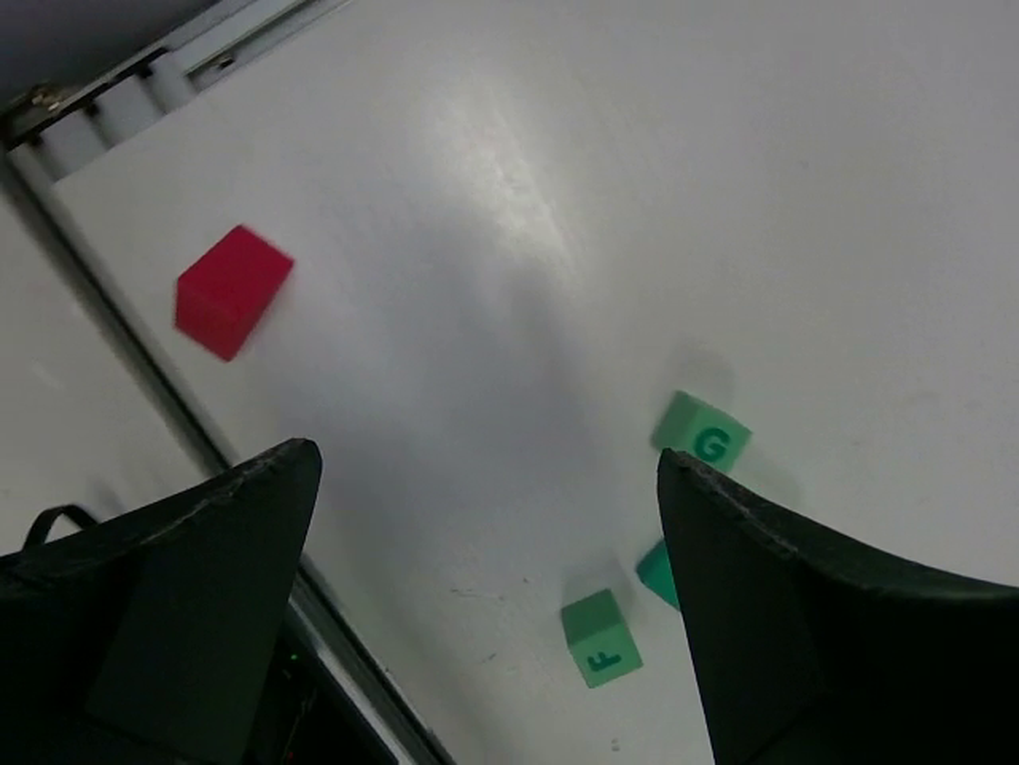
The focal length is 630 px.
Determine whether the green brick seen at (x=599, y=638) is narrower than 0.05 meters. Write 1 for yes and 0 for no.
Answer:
1
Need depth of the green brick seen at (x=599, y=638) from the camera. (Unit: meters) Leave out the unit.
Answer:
0.30
